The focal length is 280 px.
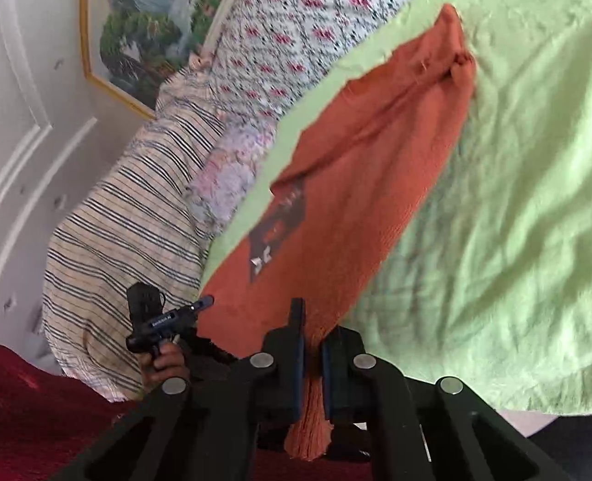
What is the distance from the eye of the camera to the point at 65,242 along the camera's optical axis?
2.399 feet

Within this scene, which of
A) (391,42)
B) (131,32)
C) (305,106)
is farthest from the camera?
(131,32)

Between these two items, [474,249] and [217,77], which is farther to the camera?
[217,77]

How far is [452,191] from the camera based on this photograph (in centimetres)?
15.9

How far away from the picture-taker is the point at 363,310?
179mm

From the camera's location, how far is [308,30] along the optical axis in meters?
0.615

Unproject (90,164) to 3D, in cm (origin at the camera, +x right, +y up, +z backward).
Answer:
(-212.9, 76.1, -229.6)

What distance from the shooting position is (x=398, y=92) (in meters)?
0.331

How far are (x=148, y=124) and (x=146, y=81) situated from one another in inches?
25.81

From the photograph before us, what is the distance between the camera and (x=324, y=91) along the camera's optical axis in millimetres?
705

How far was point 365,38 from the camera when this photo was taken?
1.906 ft

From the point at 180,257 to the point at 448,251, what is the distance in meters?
0.855

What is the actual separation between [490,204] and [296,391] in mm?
133

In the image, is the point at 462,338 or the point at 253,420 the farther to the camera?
the point at 462,338

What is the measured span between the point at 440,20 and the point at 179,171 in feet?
3.092

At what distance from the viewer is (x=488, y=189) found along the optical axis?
132mm

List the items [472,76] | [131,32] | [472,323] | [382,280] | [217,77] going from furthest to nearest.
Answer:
[131,32] → [217,77] → [472,76] → [382,280] → [472,323]

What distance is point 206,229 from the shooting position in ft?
3.322

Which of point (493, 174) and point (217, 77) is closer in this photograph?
point (493, 174)

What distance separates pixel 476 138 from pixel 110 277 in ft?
2.925

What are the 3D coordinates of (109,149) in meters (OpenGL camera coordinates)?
(-1.883, 0.887, -2.294)

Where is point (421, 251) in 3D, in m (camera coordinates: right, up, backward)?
(0.075, -0.007, -0.158)

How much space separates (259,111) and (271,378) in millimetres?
1056
